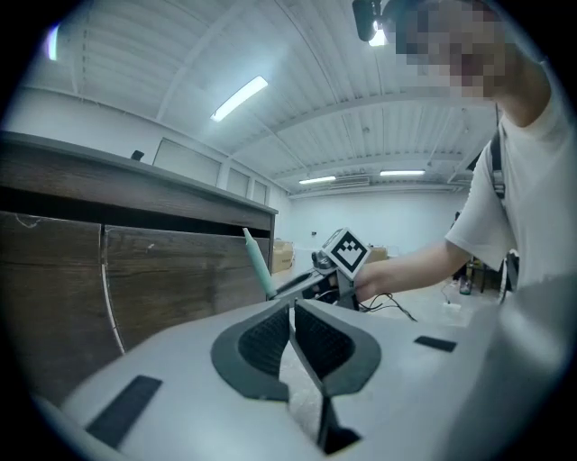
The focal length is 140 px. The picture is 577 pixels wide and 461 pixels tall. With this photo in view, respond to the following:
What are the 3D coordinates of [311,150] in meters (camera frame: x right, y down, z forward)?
(0.496, -2.022, 3.132)

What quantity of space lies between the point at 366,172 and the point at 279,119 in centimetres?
291.7

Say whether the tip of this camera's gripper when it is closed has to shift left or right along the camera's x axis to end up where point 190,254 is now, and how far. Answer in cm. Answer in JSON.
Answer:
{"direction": "left", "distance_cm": 19.9}

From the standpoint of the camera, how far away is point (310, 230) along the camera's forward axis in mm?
5245

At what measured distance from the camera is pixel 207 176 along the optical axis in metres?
2.905

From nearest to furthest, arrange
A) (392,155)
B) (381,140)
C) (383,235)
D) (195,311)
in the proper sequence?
(195,311) → (381,140) → (392,155) → (383,235)

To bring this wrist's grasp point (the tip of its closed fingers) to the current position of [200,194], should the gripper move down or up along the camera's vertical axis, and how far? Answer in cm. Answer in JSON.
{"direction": "up", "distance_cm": 12.1}

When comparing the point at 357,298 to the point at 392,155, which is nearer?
the point at 357,298

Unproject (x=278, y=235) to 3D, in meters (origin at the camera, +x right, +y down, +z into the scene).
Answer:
(-0.507, 0.176, 5.020)

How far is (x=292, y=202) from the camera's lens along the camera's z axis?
5.699 m

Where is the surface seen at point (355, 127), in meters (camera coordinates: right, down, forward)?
(1.246, -2.026, 2.142)

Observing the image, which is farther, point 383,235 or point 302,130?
point 383,235

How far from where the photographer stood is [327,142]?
2.756 m

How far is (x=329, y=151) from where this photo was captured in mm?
3080

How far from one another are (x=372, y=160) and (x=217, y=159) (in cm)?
394.0

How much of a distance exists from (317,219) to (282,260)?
270.5 centimetres

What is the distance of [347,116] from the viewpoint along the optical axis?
75.85 inches

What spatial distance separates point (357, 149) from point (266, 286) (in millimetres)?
3639

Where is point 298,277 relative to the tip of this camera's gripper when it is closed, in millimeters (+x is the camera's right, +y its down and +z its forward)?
(7, 47, 170)

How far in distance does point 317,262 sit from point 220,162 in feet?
12.799

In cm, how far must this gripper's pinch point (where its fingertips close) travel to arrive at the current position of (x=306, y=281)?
12.6

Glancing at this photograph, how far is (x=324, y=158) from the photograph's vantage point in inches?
132.37

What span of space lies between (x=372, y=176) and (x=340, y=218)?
180.1 centimetres

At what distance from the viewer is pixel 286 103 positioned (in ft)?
5.969

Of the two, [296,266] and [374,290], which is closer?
[374,290]

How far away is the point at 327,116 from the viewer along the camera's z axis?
6.034 ft

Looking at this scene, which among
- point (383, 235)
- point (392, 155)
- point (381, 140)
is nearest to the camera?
point (381, 140)
